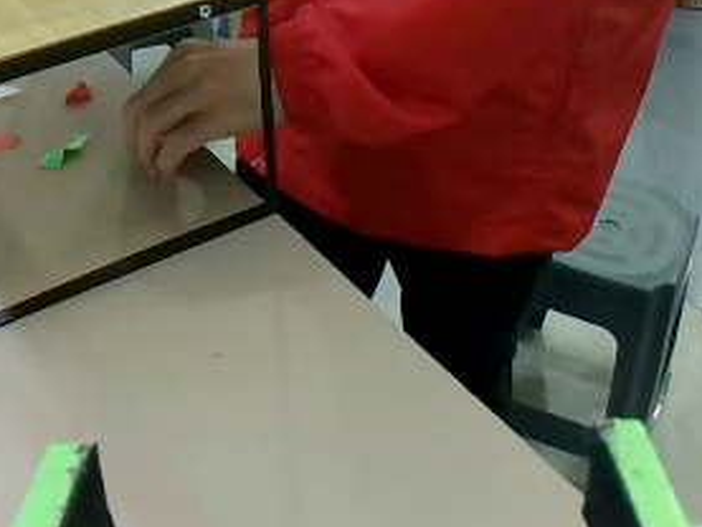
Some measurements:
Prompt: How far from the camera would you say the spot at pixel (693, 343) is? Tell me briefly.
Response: It's roughly 166.7 centimetres from the lens.

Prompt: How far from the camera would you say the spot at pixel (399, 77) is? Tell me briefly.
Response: It's roughly 50.2 centimetres from the lens.

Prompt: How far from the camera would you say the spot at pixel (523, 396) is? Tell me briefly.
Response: It's roughly 149.1 centimetres from the lens.

